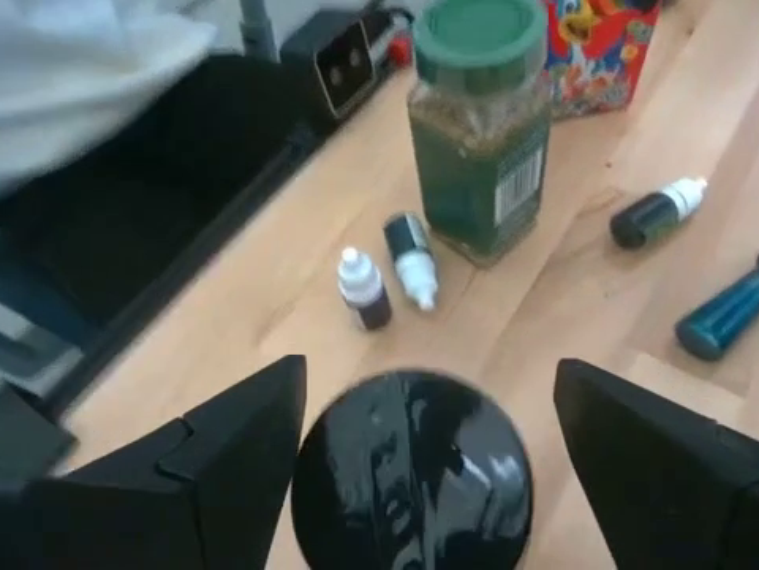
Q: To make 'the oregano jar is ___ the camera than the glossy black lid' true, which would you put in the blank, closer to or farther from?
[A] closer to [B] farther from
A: [B] farther from
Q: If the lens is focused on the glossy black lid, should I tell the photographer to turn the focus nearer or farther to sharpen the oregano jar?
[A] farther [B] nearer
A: [A] farther
